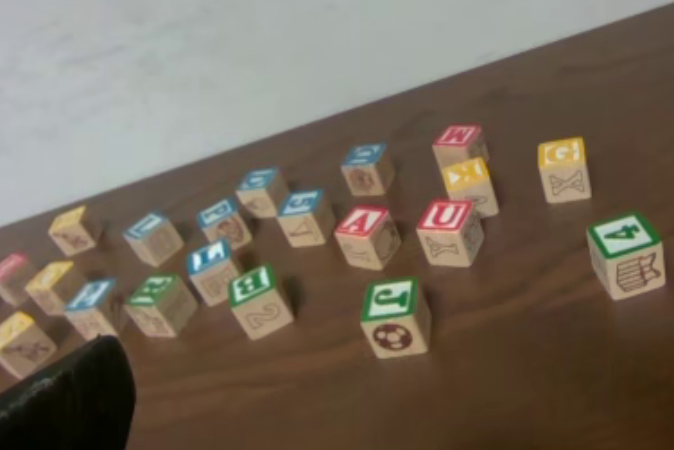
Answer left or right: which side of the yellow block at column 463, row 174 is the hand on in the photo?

left

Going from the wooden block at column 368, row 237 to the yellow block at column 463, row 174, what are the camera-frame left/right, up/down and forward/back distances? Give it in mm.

right 64 mm, up 40 mm, forward 25 mm

